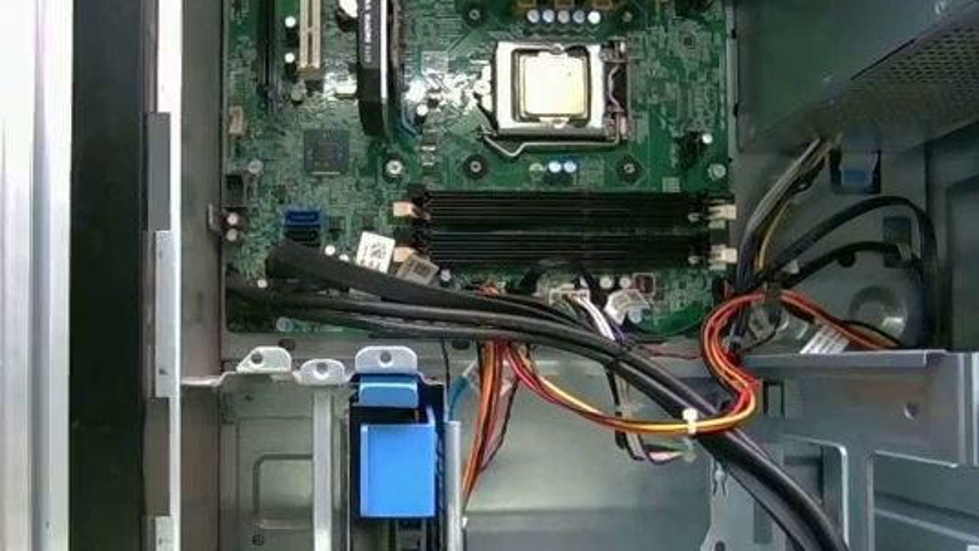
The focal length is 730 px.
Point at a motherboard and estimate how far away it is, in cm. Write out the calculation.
Position in the image: (476, 94)
Endpoints: (224, 104), (727, 122)
Size in the image = √((727 - 224)² + (122 - 104)²) = 503 px
Physical size ≈ 24.5 cm
Depth = focal length × physical size / size in the image = 730 × 24.5 / 503 = 35.6 cm
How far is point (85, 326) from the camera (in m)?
0.18
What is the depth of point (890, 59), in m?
0.25
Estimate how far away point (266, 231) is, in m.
0.34
